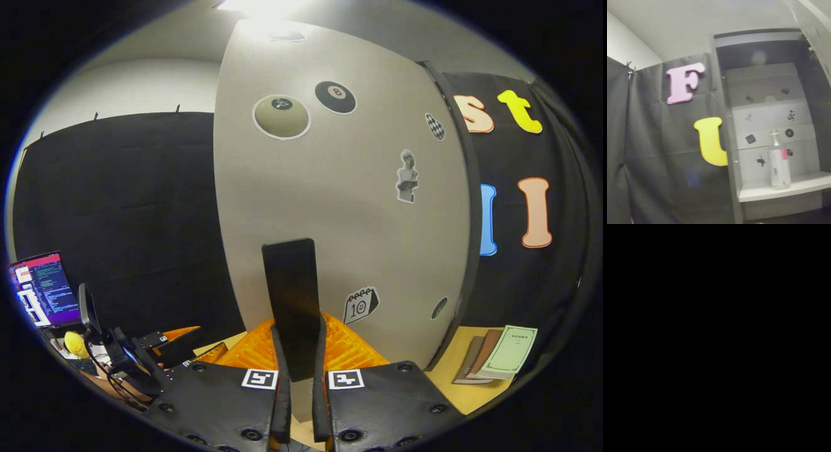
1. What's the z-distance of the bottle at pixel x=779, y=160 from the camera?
Roughly 467 millimetres
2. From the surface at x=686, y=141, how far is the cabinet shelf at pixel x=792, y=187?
Roughly 705 millimetres
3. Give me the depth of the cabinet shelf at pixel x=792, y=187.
Roughly 444 millimetres
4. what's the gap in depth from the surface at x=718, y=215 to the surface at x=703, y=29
Roughly 1690 millimetres
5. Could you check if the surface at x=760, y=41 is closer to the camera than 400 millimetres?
Nope
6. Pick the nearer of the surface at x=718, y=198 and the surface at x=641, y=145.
The surface at x=718, y=198
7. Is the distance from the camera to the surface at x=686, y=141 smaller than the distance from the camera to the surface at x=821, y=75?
Nope
